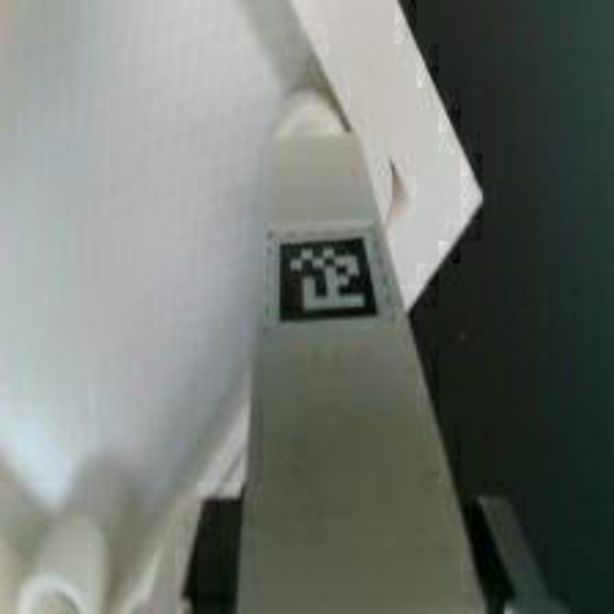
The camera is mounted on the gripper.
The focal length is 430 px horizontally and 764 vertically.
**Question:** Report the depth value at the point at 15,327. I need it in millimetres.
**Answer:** 195 millimetres

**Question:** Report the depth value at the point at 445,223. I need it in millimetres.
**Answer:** 168 millimetres

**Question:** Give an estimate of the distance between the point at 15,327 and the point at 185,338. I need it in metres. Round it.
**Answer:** 0.07 metres

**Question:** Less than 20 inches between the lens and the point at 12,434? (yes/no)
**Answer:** yes

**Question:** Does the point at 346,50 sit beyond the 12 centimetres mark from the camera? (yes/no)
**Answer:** yes

